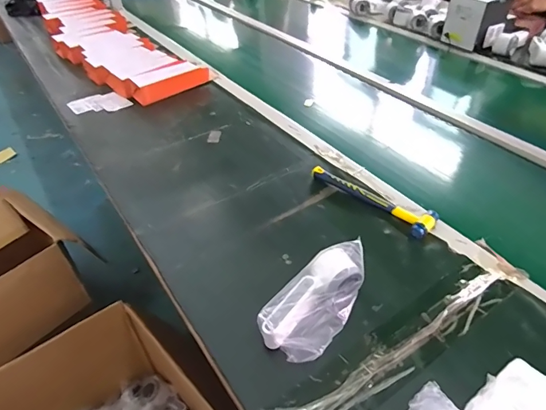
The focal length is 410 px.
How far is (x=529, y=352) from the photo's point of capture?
1.690ft

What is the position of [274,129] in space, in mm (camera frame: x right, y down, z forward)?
(3, -176, 963)

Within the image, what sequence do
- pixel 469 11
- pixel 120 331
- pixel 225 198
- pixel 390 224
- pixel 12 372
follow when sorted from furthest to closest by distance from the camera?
pixel 469 11, pixel 120 331, pixel 12 372, pixel 225 198, pixel 390 224

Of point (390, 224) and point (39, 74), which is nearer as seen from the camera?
point (390, 224)

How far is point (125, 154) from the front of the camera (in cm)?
89.8

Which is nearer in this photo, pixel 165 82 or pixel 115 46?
pixel 165 82

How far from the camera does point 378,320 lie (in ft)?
1.820

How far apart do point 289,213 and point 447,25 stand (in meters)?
0.941

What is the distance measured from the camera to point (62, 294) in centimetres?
111.5

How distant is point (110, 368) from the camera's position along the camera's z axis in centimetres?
105.4

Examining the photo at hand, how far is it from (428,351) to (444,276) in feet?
0.450

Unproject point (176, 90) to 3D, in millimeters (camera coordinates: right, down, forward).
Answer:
(-259, -308, 1108)

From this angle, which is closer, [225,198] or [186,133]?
[225,198]

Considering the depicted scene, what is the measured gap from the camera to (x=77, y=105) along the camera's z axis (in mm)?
1062

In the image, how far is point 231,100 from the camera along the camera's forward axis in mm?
1086

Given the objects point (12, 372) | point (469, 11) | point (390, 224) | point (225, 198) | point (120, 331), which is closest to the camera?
point (390, 224)

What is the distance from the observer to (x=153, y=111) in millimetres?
1050

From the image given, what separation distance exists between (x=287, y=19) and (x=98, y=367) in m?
2.346

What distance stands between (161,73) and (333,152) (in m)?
0.535

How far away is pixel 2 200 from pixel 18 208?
2.22 inches

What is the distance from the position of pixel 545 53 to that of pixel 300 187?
876 mm

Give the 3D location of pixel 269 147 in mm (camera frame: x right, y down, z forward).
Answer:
(-7, -125, 894)

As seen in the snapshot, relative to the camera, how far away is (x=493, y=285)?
1.888 ft
